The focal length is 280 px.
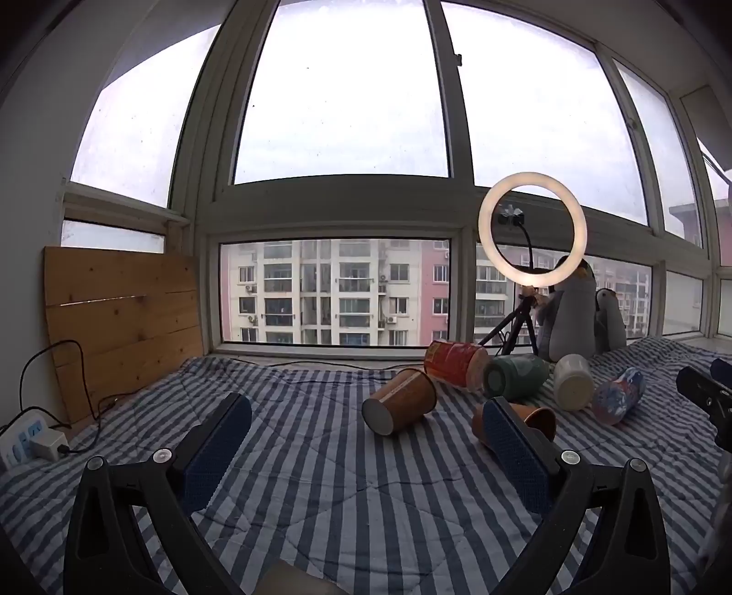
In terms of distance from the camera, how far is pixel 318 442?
315 millimetres

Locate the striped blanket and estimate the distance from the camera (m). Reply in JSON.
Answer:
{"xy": [320, 458], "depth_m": 0.282}

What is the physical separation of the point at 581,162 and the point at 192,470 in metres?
1.133

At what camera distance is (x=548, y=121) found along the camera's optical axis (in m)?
0.640

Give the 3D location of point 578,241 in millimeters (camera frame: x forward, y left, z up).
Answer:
(456, -439, 148)

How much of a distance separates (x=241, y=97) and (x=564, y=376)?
106.3 cm

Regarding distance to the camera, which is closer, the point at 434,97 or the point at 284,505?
the point at 284,505

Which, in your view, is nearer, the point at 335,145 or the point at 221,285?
the point at 335,145

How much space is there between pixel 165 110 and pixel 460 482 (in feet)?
3.339

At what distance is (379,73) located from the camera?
2.019 ft

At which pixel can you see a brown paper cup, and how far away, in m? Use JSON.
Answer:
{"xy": [400, 402], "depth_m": 0.332}

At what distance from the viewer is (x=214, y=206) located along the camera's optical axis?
2.132 ft

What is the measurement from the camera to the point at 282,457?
276 mm

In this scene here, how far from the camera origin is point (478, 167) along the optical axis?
674 mm

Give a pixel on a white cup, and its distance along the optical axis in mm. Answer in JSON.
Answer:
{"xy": [572, 382], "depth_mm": 340}

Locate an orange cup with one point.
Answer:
(533, 419)

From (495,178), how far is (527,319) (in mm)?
403

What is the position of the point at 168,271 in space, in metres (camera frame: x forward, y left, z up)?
(0.538, 0.470, 0.097)

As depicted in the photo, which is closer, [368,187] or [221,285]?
[368,187]

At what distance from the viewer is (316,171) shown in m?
0.661

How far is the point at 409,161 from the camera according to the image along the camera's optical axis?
0.650 m
